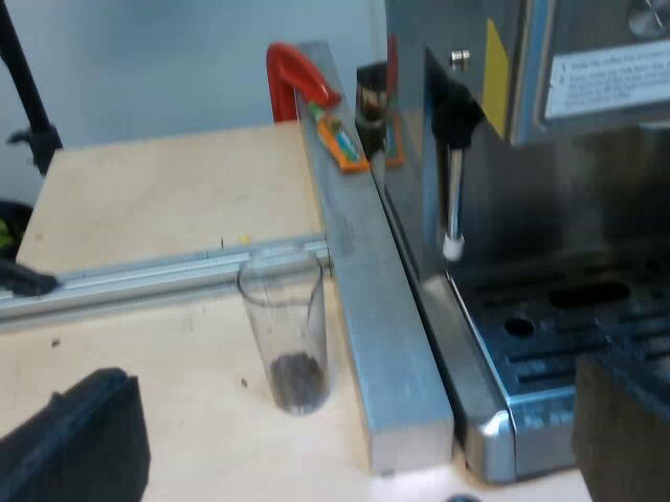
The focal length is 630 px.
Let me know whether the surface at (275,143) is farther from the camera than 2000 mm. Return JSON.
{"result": false}
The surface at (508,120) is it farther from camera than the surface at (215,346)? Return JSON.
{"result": false}
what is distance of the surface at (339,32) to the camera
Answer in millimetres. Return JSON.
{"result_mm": 1164}
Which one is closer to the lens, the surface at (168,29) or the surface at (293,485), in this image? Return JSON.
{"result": "surface at (293,485)"}
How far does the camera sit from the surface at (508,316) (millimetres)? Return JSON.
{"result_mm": 415}
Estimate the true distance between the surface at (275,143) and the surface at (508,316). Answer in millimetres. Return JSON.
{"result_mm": 376}
